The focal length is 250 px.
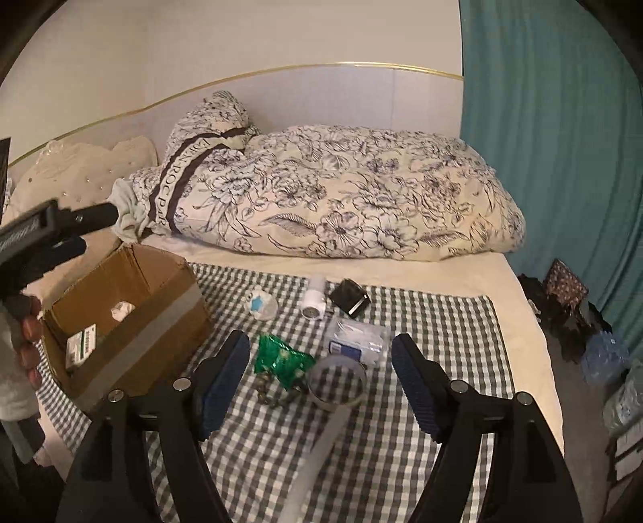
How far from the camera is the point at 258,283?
526 mm

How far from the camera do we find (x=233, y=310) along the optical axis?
46.1cm

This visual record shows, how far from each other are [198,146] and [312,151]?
1.162 ft

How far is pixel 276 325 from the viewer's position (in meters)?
0.43

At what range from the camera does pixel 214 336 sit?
0.41 m

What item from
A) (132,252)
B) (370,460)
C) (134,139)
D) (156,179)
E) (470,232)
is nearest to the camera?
(370,460)

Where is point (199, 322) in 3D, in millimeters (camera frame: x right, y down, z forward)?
(-200, 86, 370)

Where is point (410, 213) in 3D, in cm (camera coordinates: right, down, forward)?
(20.4, -12.9, 53.4)

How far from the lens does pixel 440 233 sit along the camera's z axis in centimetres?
53.1

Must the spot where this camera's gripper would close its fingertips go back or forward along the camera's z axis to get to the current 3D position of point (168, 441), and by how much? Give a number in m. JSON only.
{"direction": "back", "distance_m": 0.083}

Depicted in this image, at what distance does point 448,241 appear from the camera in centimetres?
52.9

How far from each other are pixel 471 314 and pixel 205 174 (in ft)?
2.34

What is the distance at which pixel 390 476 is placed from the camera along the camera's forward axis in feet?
0.70

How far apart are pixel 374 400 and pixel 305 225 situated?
390 millimetres

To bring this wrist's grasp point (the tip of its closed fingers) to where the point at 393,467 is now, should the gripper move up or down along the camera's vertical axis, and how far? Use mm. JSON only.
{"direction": "down", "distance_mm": 204}

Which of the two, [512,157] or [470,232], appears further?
[512,157]

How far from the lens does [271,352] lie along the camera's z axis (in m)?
0.33

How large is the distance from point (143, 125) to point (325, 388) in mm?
2080

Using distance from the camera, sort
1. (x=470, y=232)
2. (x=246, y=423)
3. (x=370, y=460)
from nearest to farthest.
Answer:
(x=370, y=460), (x=246, y=423), (x=470, y=232)

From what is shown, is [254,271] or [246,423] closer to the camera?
[246,423]

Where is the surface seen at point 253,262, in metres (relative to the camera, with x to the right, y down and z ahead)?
(-0.165, -0.019, 0.591)

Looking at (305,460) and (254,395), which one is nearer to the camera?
(305,460)

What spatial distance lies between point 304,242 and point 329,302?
0.16 meters

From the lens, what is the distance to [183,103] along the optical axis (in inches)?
45.45

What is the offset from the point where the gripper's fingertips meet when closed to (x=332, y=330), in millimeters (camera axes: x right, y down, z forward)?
(16, 51, 228)

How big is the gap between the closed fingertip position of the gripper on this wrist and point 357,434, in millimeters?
226

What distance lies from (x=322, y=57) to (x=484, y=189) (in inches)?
38.15
